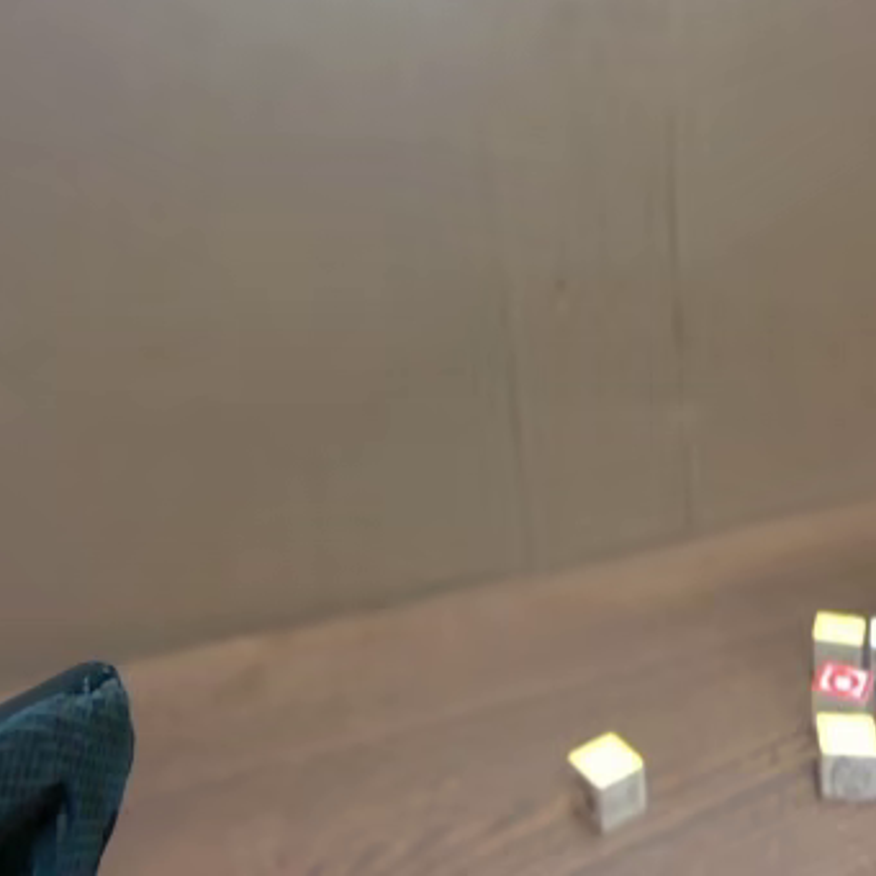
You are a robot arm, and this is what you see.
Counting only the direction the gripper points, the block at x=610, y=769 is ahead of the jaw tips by 240 mm.
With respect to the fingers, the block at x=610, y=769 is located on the right.
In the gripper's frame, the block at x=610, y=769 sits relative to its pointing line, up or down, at 287 mm down.
